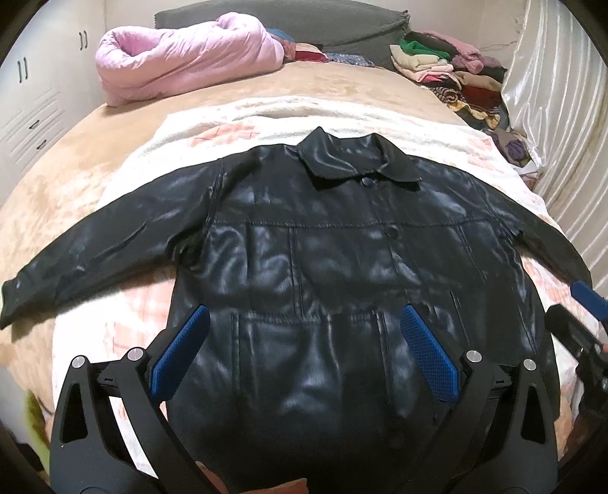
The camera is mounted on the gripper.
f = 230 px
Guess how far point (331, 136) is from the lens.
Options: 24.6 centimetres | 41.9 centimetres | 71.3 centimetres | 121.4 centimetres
41.9 centimetres

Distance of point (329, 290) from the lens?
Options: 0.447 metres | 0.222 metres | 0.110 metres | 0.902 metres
0.222 metres

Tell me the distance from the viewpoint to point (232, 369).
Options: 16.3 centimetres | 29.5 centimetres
16.3 centimetres

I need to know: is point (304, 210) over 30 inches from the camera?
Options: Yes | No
No

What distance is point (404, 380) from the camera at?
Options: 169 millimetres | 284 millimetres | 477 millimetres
169 millimetres

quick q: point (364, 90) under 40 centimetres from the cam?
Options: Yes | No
No

